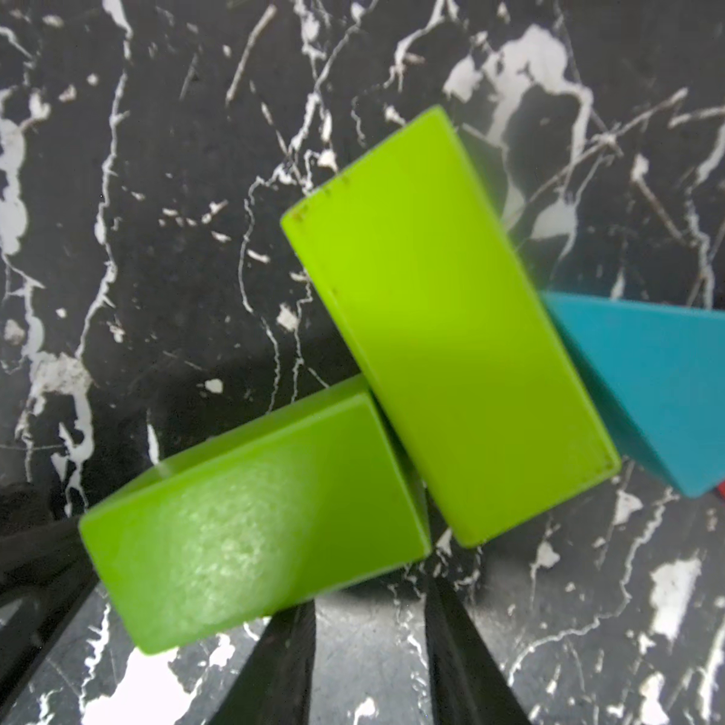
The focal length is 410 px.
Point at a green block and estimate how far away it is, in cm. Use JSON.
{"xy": [399, 240], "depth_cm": 6.4}
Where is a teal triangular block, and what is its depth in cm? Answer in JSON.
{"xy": [705, 386], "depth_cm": 6.4}
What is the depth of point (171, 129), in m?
0.094
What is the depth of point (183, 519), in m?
0.071
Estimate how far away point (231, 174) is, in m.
0.094
